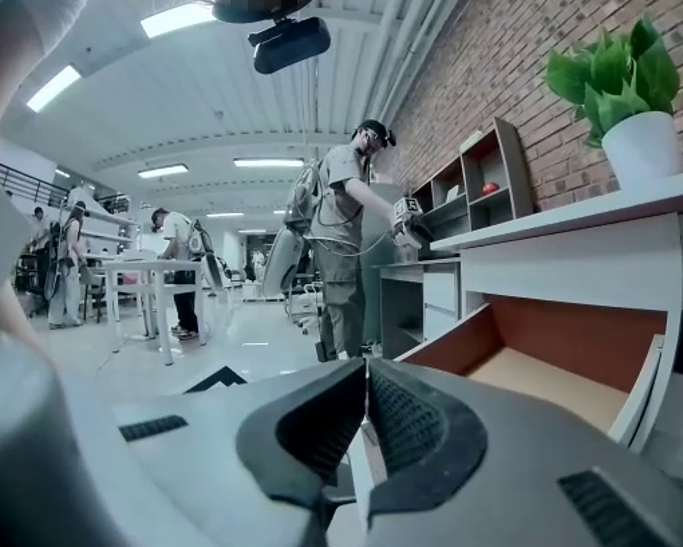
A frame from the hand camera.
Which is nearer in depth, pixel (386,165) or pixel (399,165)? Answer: Pixel (399,165) is closer to the camera.
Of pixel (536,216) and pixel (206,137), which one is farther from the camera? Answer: I think pixel (206,137).
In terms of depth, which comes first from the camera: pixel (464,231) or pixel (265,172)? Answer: Pixel (464,231), I think.
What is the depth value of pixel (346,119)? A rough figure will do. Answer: 2.6 metres from the camera.
